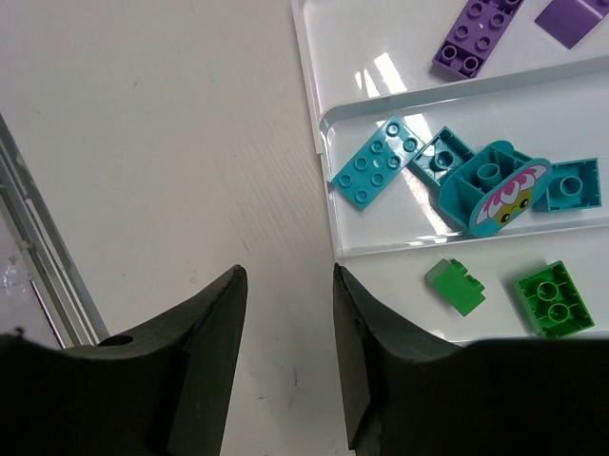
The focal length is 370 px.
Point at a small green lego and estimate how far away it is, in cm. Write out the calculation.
Location: (548, 294)
Endpoints: (529, 315), (577, 291)
Apparent size = √((577 - 529)² + (315 - 291)²) = 54 px
Actual size ≈ 3.4 cm
Depth = focal length × actual size / apparent size = 370 × 3.4 / 54 = 23.3 cm
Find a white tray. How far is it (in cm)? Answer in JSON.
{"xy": [366, 51], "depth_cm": 28.0}
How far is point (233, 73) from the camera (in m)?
0.302
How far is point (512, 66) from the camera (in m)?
0.262
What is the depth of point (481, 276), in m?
0.273
